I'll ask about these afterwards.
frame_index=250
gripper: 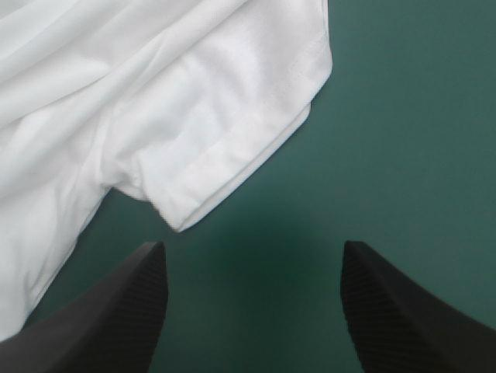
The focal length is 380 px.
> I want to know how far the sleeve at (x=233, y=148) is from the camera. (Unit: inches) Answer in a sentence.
The sleeve at (x=233, y=148) sits about 8.8 in away.
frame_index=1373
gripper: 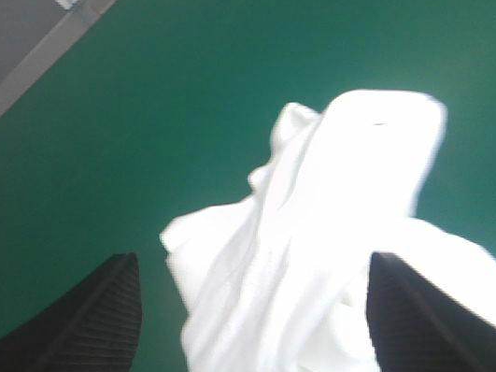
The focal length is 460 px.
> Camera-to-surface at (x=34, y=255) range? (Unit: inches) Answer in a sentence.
I'd estimate 17.9 in.
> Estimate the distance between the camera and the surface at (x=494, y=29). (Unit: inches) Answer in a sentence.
The camera is 12.6 in from the surface at (x=494, y=29).
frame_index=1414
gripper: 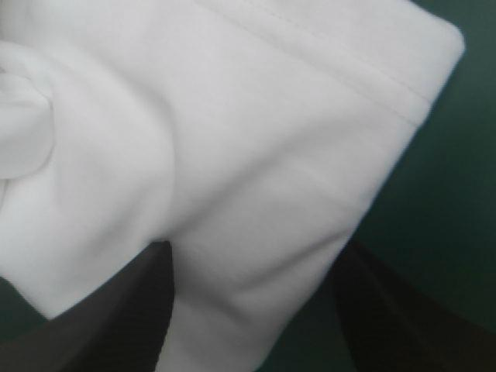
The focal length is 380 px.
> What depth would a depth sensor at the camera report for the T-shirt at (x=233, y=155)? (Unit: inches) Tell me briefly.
Roughly 4.4 in from the viewpoint.
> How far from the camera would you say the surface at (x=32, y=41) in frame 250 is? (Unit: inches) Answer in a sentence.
I'd say 8.5 in.
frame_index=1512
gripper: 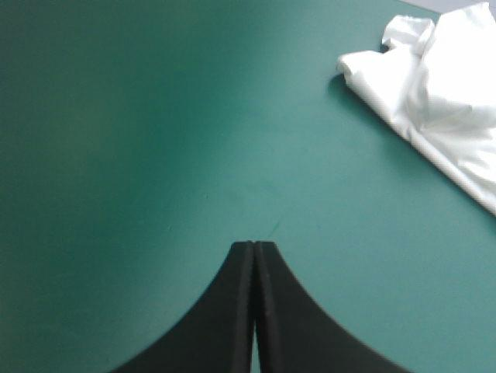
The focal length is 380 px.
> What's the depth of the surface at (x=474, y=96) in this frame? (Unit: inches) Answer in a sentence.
It's roughly 14.5 in from the lens.
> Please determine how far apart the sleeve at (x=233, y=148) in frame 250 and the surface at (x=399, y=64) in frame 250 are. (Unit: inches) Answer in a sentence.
My estimate is 4.4 in.
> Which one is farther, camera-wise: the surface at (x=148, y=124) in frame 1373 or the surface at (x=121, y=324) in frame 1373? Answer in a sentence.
I think the surface at (x=148, y=124) in frame 1373.
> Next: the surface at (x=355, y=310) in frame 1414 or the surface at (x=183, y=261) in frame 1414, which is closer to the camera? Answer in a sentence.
That's the surface at (x=355, y=310) in frame 1414.
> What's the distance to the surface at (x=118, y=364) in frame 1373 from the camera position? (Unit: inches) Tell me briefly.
Around 4.2 in.
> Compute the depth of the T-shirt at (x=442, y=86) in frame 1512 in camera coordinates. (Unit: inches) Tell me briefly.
About 14.9 in from the camera.
